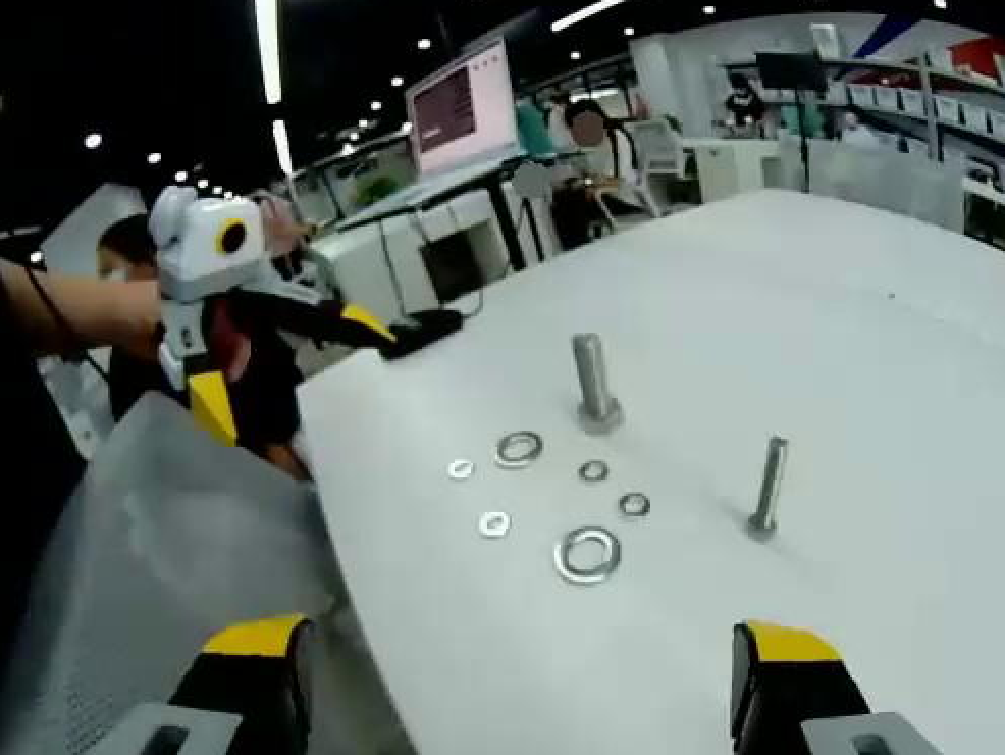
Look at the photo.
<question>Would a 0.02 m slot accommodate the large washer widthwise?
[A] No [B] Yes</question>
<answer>[A] No</answer>
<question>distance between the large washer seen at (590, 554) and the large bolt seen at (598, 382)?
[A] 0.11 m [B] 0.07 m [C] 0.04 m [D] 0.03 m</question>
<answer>[A] 0.11 m</answer>
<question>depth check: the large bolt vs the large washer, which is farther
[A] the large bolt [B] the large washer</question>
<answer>[A] the large bolt</answer>
